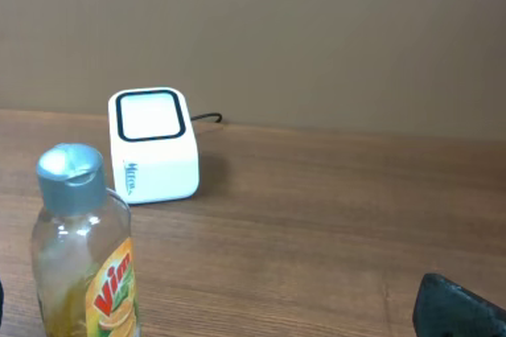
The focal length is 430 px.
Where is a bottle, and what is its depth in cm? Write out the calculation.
Position in the image: (82, 247)
Edge pixels: (34, 267), (132, 256)
Span in pixels = sqrt((132 - 34)**2 + (267 - 256)**2) = 99 px
Actual span ~ 4.9 cm
Distance = focal length * actual span / span in pixels = 430 * 4.9 / 99 = 21.3 cm
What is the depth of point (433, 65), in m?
0.55
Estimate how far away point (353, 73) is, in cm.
57.9
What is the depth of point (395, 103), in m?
0.59
